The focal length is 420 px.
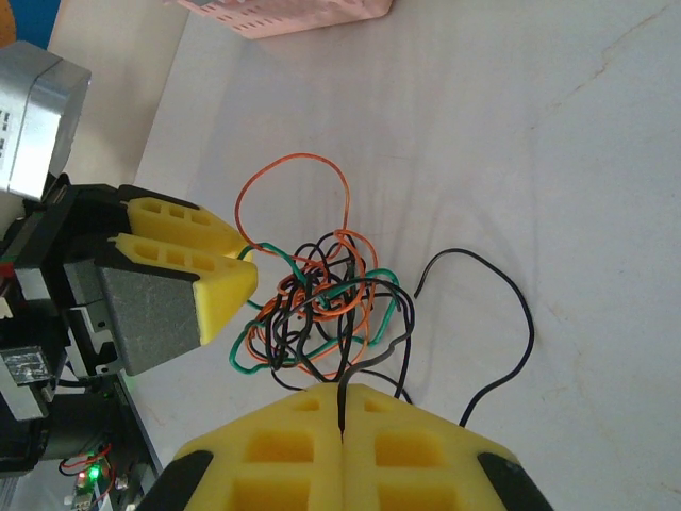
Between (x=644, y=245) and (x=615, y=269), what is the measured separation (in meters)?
0.012

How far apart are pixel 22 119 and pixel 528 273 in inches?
7.44

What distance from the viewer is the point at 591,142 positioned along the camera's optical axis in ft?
0.526

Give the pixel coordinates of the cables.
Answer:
[319,303]

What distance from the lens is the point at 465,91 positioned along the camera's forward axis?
0.683ft

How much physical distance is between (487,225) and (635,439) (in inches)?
3.69

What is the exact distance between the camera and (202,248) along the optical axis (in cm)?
20.8

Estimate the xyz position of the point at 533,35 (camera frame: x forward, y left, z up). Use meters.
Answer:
(0.187, -0.088, 0.099)

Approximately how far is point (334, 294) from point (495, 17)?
6.20 inches

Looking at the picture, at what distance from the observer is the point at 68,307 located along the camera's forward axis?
0.524 feet

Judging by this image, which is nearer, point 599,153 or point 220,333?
point 599,153

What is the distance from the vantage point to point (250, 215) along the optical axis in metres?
0.335

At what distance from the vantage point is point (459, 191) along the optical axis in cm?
19.9

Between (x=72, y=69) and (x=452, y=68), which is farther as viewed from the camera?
(x=452, y=68)

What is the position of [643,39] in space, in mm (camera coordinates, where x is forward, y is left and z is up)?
(154, -114, 80)

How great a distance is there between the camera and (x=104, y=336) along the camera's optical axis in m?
0.173

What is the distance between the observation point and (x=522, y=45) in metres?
0.190

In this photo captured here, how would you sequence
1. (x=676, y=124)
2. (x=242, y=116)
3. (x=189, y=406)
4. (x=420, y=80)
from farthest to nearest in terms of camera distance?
(x=242, y=116) → (x=189, y=406) → (x=420, y=80) → (x=676, y=124)

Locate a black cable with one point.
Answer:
(341, 392)
